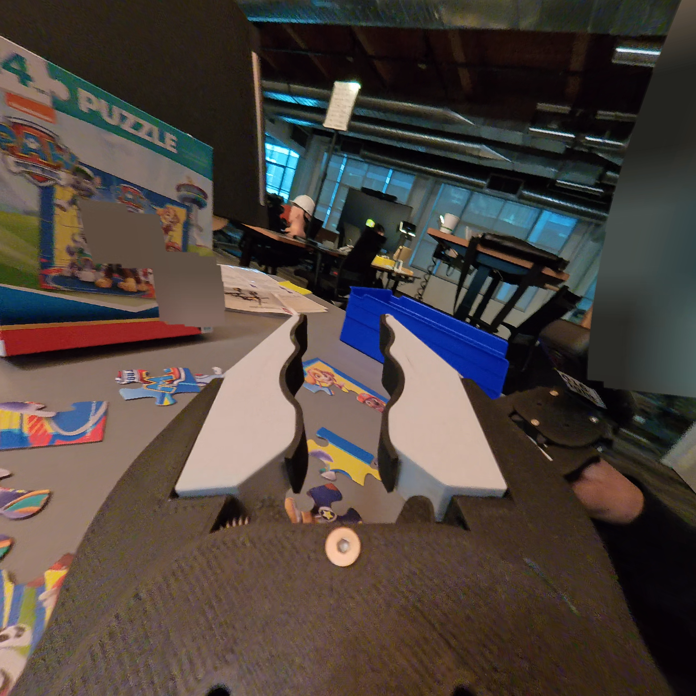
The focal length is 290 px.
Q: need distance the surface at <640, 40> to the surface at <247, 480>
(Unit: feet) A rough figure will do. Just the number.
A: 11
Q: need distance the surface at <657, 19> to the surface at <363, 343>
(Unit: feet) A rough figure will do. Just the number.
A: 9
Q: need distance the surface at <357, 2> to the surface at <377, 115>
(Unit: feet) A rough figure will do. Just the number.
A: 9
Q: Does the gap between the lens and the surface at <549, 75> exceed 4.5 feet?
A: yes
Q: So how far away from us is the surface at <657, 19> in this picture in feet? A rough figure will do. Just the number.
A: 6
